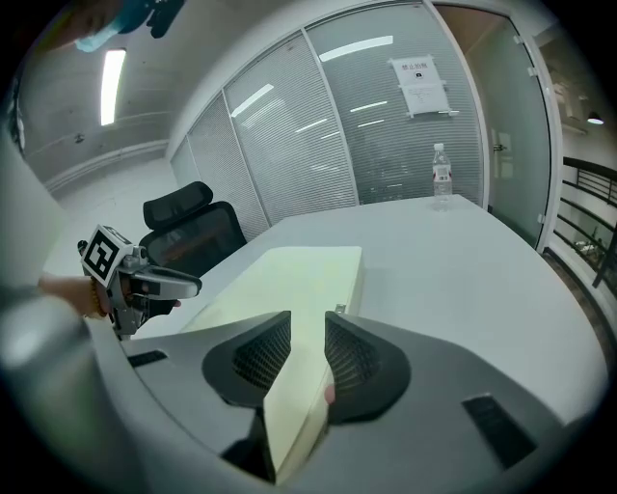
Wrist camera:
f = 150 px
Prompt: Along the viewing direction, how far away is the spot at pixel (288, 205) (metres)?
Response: Approx. 1.505m

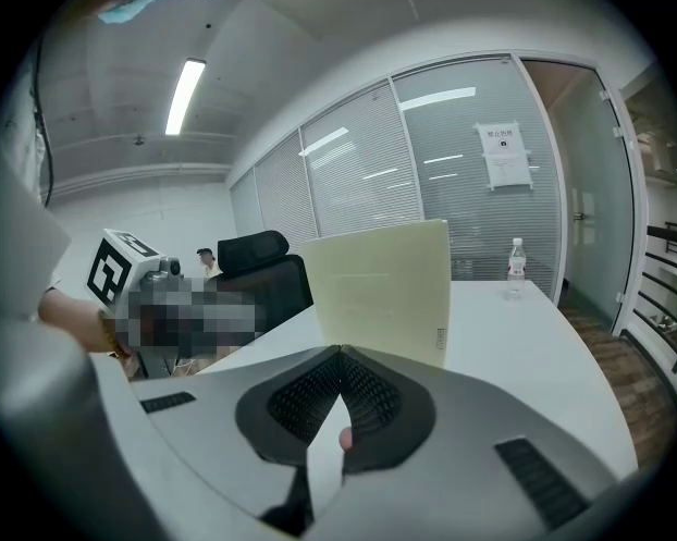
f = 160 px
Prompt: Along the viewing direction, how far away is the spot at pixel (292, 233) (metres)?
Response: Approx. 2.040m

